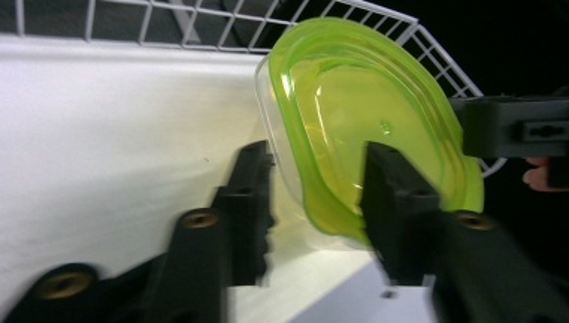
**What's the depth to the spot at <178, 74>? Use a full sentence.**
The distance between the lens and the spot at <178, 74> is 6.9 inches.

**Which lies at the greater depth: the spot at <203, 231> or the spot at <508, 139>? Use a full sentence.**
Comparing the spot at <203, 231> with the spot at <508, 139>, the object at greater depth is the spot at <508, 139>.

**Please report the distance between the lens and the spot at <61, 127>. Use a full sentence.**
In this image, the depth of the spot at <61, 127> is roughly 5.0 inches.

